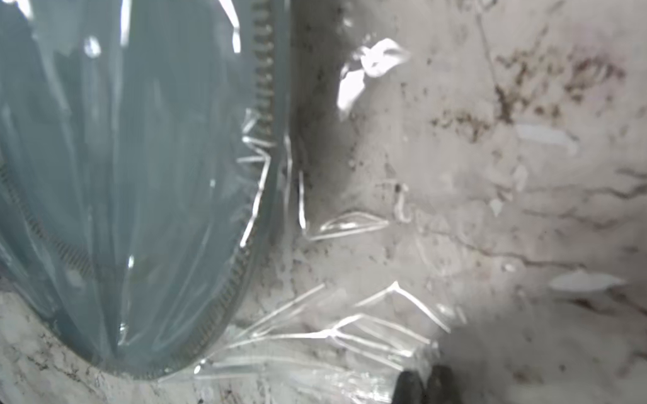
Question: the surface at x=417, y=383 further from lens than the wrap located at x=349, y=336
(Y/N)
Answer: N.

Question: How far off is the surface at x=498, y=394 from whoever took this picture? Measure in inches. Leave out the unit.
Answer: 3.5

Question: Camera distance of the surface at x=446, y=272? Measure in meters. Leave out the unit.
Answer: 0.089

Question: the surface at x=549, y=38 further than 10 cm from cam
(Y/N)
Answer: N.

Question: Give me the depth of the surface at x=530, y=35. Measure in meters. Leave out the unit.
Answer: 0.064

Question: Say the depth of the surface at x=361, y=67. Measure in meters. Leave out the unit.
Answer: 0.089

